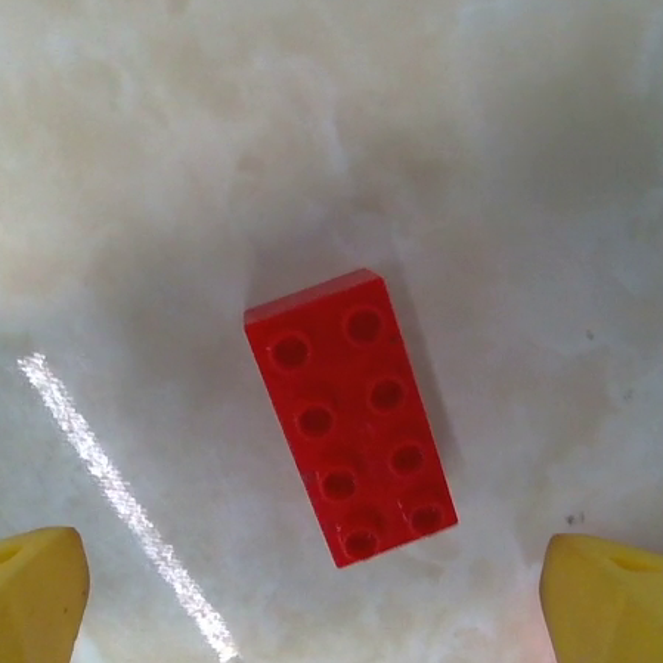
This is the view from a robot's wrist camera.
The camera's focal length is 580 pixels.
Q: Measure how far the flat red lego is from the gripper's fingertips.
A: Approx. 4.2 centimeters.
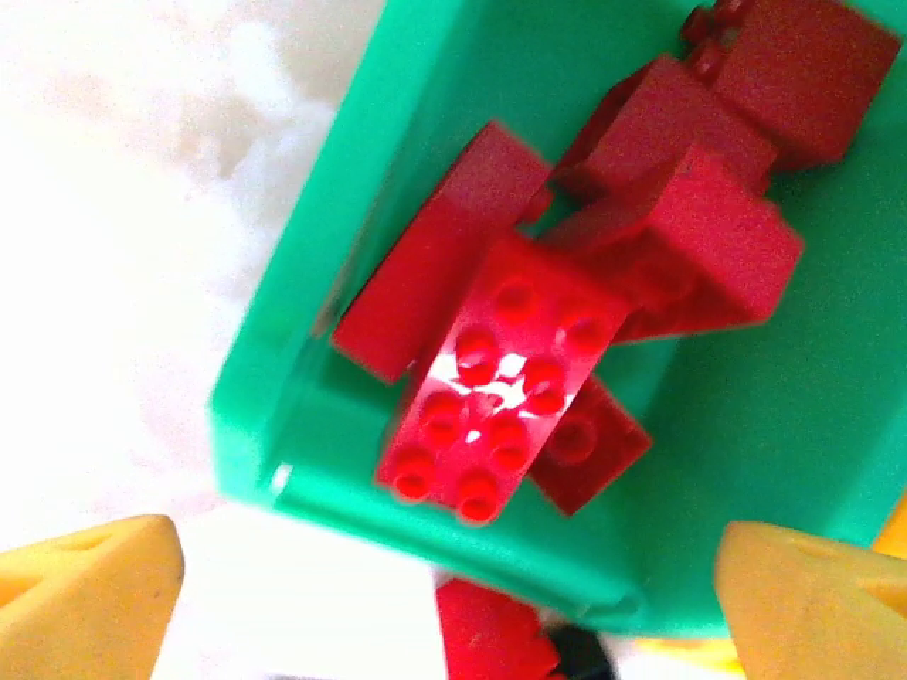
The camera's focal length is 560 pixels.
Q: Measure how far the green bin seen at column 269, row 425 is from the gripper's fingertips.
A: Approx. 3.7 centimeters.
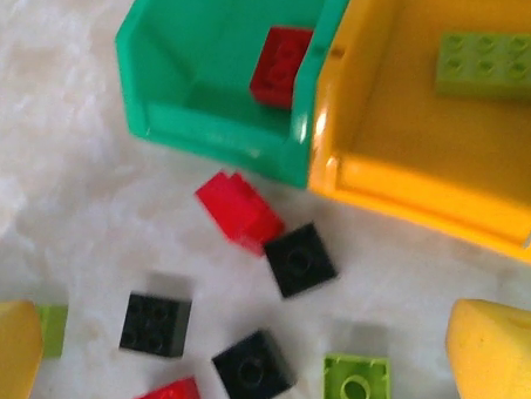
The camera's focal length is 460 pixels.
Q: Measure how far the orange bin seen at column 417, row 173 is from the gripper's fingertips.
A: Approx. 15.3 centimeters.
